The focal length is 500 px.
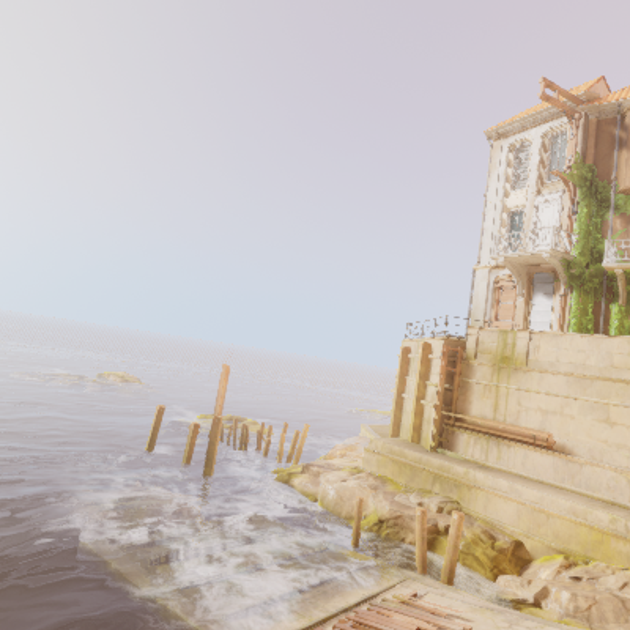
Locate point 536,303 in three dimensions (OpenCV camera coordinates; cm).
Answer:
(1130, -65, 2588)

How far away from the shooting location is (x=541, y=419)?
19.7m

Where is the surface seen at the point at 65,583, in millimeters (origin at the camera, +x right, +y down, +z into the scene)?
(-6901, 7375, 14284)

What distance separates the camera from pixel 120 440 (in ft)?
107

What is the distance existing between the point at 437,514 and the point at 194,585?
9.40 m

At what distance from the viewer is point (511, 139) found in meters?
28.8

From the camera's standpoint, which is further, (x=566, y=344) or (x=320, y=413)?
(x=320, y=413)

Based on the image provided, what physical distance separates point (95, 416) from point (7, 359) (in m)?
41.5

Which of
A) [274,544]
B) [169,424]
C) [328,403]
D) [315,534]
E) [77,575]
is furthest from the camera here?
[328,403]

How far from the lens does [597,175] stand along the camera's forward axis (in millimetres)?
24261

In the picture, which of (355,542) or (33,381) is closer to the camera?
(355,542)

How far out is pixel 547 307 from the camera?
25286 millimetres

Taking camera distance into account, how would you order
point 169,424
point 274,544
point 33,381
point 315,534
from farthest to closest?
point 33,381 > point 169,424 > point 315,534 > point 274,544

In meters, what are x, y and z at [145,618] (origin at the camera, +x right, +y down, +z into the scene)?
(-4.05, 7.21, 12.42)

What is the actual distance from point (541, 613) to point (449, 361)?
416 inches

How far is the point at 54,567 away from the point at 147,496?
6.05 metres

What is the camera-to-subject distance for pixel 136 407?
46947 millimetres

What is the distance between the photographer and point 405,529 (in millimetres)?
18694

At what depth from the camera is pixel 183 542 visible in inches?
643

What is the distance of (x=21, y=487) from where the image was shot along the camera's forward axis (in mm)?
21226

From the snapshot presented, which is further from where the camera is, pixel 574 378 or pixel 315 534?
pixel 315 534

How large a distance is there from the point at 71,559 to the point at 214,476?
1210 centimetres

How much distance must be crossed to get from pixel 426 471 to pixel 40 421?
26848 mm
